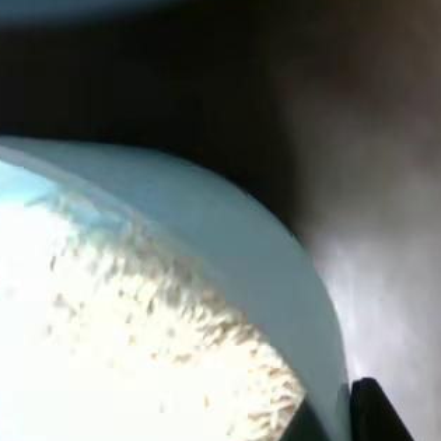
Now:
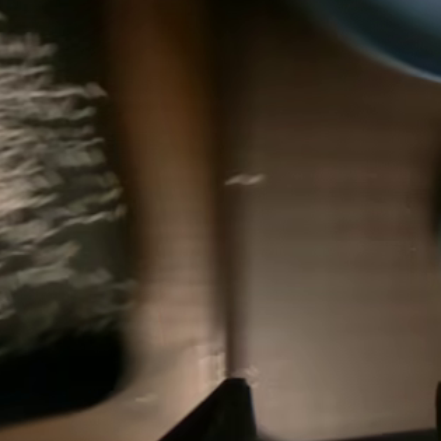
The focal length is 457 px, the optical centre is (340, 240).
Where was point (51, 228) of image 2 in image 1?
out of view
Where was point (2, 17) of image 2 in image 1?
out of view
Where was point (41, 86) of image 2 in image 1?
out of view
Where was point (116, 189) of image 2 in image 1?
out of view
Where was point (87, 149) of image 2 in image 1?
out of view
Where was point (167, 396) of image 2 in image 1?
out of view
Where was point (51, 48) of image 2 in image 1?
out of view
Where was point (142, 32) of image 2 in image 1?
out of view
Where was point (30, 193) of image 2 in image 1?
out of view
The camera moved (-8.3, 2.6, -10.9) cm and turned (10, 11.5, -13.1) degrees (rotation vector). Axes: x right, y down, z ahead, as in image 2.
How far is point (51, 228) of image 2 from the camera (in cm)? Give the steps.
In image 1: out of view, so can't triangulate
Depth ≈ 18.8 cm
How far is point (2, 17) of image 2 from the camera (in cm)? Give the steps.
In image 1: out of view, so can't triangulate
Depth ≈ 16.7 cm
